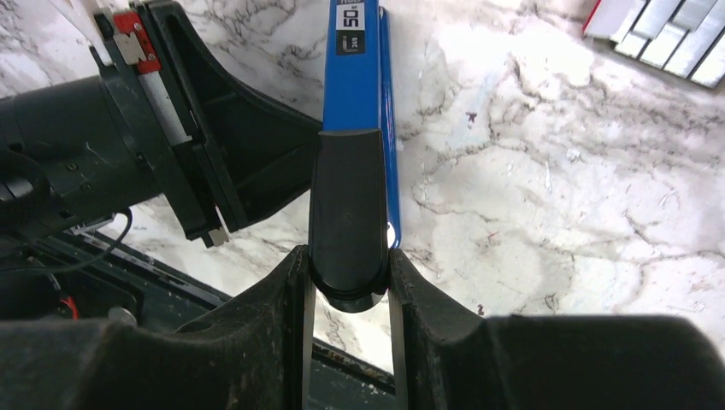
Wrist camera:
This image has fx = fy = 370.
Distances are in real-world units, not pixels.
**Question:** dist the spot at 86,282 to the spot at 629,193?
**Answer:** roughly 42.9 centimeters

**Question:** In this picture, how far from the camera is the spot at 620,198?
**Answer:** roughly 21.6 centimeters

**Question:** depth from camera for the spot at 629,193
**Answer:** roughly 21.4 centimeters

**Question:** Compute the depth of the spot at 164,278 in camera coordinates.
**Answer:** roughly 32.3 centimeters

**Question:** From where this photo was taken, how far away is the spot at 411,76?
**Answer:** roughly 21.5 centimeters

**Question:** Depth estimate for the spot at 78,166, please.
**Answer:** roughly 13.9 centimeters

